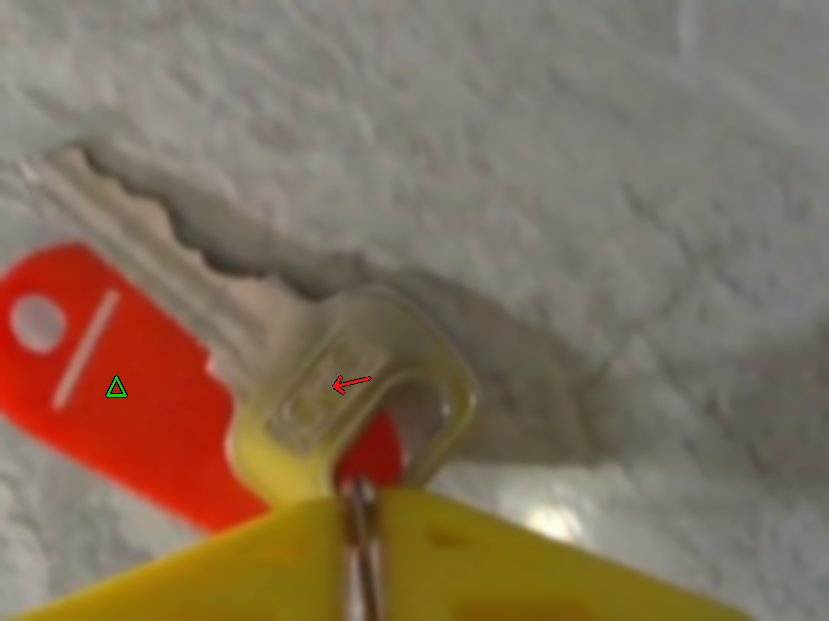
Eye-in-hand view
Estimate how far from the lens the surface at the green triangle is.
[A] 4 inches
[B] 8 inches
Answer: [A]
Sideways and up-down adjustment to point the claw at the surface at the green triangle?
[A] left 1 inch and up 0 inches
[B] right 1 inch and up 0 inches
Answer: [A]
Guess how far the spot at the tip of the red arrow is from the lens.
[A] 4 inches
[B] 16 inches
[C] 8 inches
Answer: [A]
